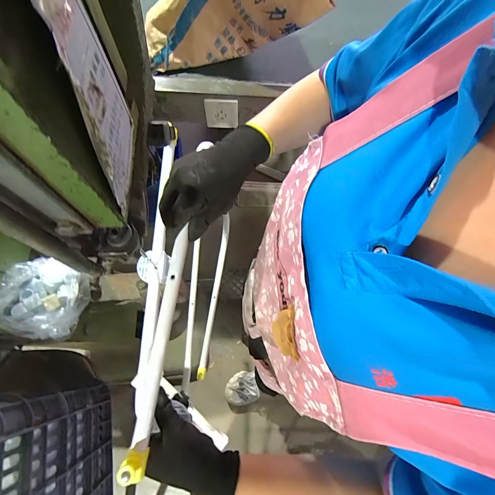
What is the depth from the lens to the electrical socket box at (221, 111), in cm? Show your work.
Opposite edges: (204, 113), (238, 113)
Physical size across the line of sight ~ 9.2 cm
Apparent size = 238 - 204 = 34 px
Focal length ~ 280 px
Distance = focal length * physical size / apparent size = 280 * 9.2 / 34 = 75.8 cm
